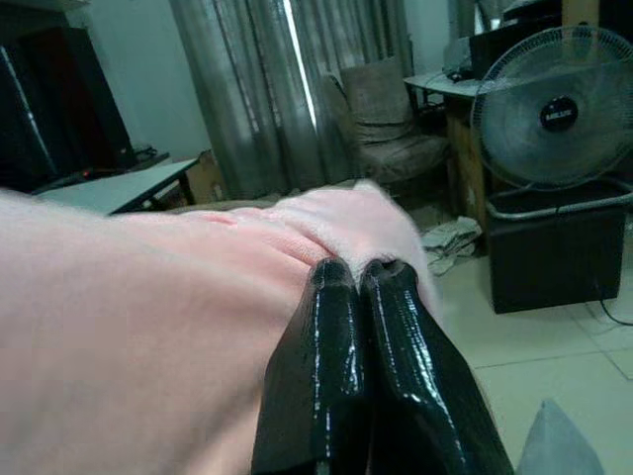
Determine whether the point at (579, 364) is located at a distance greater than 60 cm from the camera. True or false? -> True
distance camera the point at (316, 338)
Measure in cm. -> 6.4 cm
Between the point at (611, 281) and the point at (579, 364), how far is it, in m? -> 0.331 m
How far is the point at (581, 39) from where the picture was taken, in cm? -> 106.7 cm
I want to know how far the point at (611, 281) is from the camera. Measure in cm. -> 123.0 cm
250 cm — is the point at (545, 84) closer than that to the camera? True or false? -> True
